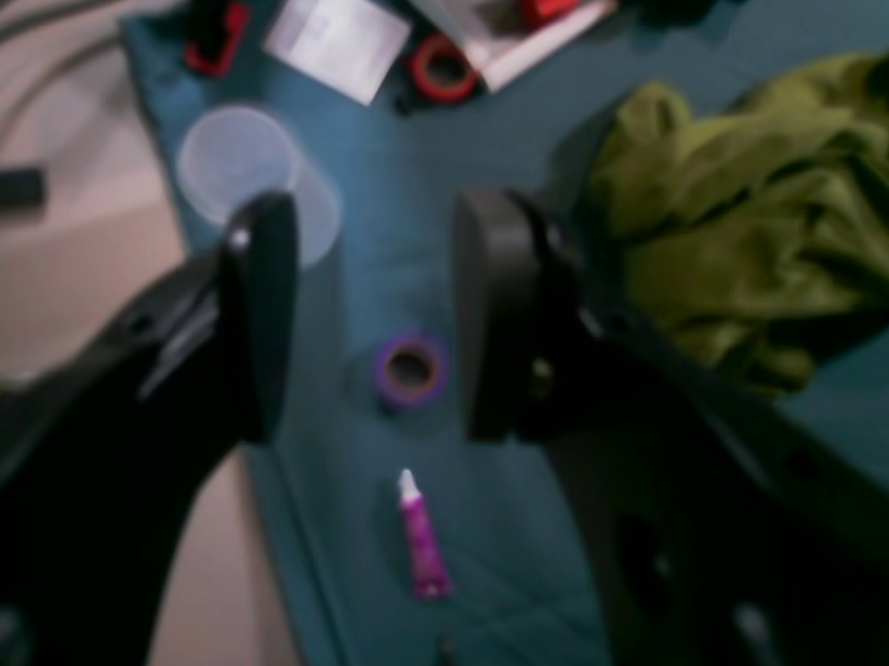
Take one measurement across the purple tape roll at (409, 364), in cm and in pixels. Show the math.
Actual span ≈ 5.3 cm
Edges: (411, 334), (411, 411)
Apparent span = 411 - 334 = 77 px
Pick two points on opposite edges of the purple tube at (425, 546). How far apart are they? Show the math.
Actual span ≈ 7.7 cm
Edges: (416, 484), (434, 598)
Apparent span = √((434 - 416)² + (598 - 484)²) = 115 px
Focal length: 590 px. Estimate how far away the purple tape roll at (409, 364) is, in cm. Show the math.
Depth = focal length × actual span / apparent span = 590 × 5.3 / 77 = 40.6 cm
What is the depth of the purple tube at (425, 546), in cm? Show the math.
Depth = focal length × actual span / apparent span = 590 × 7.7 / 115 = 39.5 cm
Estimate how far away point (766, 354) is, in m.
0.400
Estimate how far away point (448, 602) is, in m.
0.408
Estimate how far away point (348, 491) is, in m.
0.415
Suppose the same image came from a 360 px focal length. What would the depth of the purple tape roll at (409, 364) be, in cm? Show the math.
Depth = focal length × actual span / apparent span = 360 × 5.3 / 77 = 24.8 cm
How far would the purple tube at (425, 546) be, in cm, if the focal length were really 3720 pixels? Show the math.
Depth = focal length × actual span / apparent span = 3720 × 7.7 / 115 = 249.1 cm
